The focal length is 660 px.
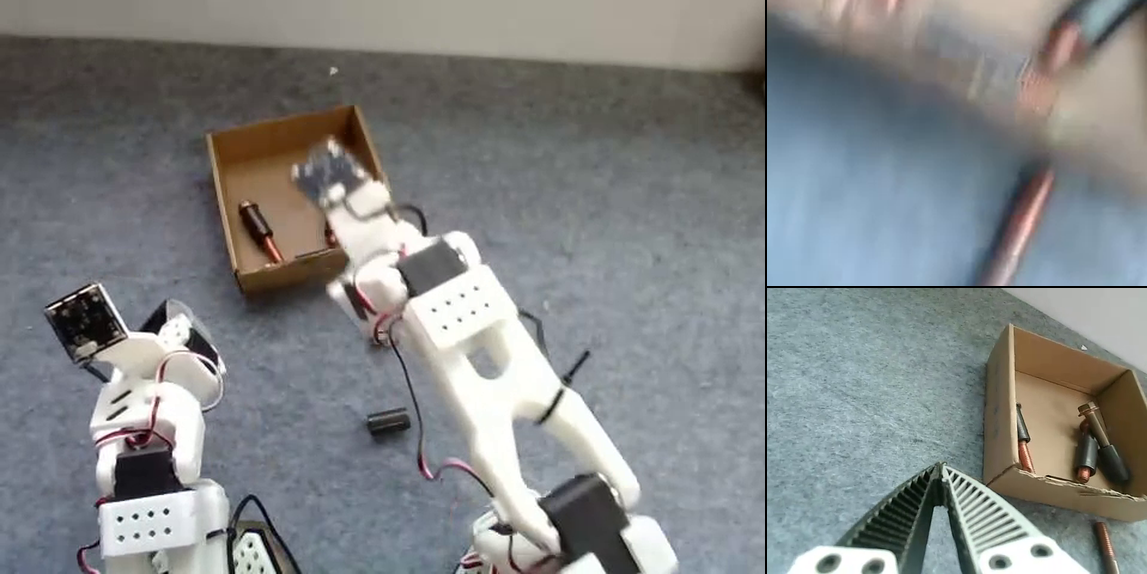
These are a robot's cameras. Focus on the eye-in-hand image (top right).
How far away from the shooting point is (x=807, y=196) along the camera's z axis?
20.9cm

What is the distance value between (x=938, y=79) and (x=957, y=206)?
4.8cm

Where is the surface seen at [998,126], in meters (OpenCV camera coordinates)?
(0.013, -0.005, 0.212)

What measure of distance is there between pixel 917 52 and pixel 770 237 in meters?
0.080

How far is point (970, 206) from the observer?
0.212 m

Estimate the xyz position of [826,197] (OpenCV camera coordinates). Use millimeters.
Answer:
(-41, 17, 209)

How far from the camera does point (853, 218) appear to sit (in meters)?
0.209

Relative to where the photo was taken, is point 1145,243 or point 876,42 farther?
point 1145,243

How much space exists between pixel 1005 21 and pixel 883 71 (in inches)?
1.69

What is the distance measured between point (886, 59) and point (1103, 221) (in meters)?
0.086

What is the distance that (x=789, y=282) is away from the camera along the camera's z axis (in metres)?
0.205

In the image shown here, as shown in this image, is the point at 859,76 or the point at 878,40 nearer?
the point at 878,40

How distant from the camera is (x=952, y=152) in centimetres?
21.4

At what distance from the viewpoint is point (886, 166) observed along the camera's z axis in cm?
21.2

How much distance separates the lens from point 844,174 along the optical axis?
21.1cm

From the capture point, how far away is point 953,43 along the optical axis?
0.679 feet

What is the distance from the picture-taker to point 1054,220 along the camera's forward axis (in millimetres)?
213

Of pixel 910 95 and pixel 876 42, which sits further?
pixel 910 95

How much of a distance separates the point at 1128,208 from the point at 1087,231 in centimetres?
1.6

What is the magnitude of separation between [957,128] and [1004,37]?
0.033 meters

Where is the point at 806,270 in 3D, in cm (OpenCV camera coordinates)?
(-4.7, 3.9, 20.5)
